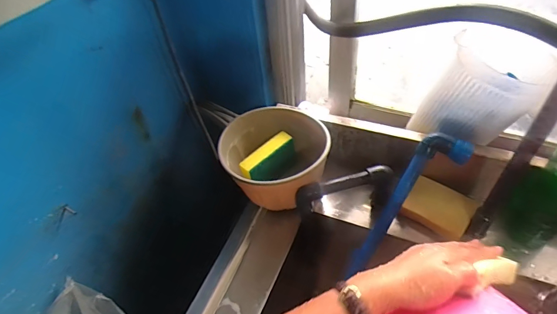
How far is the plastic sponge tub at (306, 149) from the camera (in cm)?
63.9
